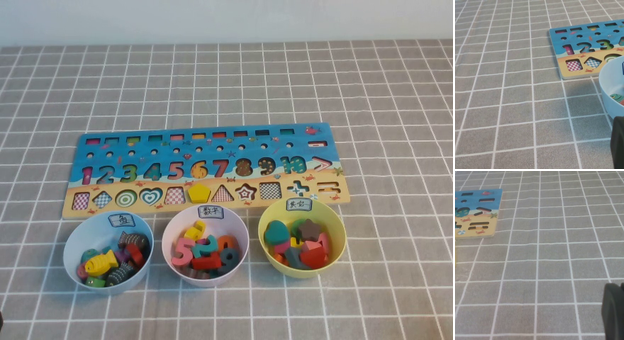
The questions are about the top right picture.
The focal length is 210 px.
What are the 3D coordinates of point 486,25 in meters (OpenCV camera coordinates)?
(-0.132, -0.149, 0.548)

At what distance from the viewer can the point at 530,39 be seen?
0.47 m

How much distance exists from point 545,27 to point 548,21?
2.9cm

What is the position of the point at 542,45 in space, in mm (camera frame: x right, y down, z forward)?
(7, -80, 442)

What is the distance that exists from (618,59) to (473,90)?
0.752 feet

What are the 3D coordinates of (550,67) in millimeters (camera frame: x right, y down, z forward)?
(19, -30, 380)

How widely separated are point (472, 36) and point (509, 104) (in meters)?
0.26

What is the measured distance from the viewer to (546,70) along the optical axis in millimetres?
375

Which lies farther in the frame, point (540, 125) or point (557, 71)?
point (557, 71)

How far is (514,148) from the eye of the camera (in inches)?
10.20

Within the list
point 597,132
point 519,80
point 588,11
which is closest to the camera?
point 597,132

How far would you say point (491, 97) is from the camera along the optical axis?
0.34 meters

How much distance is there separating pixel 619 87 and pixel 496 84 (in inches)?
7.69

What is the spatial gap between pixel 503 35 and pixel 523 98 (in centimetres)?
22.2

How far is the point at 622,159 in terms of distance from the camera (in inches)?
3.82

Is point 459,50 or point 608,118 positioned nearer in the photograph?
point 608,118

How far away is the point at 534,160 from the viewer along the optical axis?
0.24 meters

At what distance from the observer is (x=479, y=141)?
27.3 centimetres

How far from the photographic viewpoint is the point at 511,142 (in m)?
0.27

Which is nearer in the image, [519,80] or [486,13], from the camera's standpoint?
[519,80]

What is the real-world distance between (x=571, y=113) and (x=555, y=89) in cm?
5.5

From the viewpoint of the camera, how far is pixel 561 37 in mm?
450

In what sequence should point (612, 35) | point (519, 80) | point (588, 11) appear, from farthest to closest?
point (588, 11)
point (612, 35)
point (519, 80)
